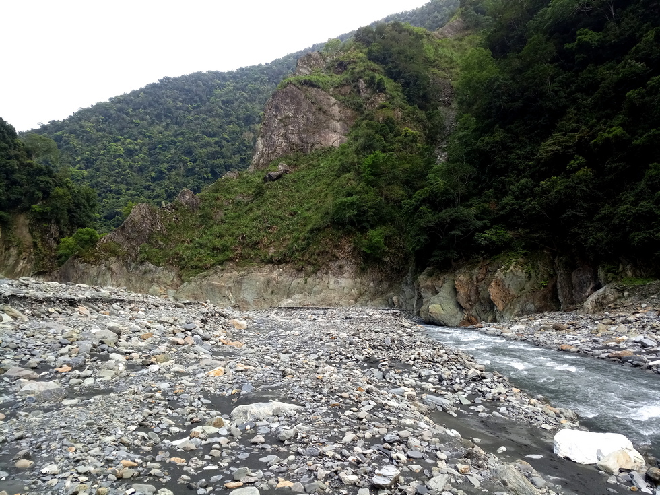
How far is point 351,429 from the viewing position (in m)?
5.45

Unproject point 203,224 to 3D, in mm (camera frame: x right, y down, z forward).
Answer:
(-17256, -3129, 47281)

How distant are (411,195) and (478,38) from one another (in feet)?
171

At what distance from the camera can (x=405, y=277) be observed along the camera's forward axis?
33594 millimetres

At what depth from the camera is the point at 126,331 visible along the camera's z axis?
9805mm

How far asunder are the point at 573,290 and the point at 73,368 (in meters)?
22.5

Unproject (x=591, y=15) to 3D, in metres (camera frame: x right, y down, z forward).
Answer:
(20.18, -17.92, 26.69)

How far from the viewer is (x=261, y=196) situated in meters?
49.7

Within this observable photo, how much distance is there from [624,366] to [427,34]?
8182 centimetres

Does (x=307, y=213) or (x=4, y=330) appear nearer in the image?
(x=4, y=330)

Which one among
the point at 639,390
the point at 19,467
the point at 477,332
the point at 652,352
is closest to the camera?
the point at 19,467

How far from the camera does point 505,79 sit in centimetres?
2795

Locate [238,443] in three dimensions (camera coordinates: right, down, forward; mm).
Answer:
(-1319, 2812, 4965)

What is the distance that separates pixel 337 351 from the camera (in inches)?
436

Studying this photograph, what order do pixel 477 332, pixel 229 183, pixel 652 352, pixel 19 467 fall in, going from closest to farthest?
1. pixel 19 467
2. pixel 652 352
3. pixel 477 332
4. pixel 229 183

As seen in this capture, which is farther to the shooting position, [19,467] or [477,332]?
[477,332]

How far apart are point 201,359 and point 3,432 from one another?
13.7ft

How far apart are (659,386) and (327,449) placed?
30.5ft

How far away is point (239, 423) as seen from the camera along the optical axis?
5523 millimetres

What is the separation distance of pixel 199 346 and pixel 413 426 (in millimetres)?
6521

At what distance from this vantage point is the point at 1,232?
43125 mm

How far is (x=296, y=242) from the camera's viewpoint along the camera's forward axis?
41125mm

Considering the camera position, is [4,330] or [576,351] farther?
[576,351]
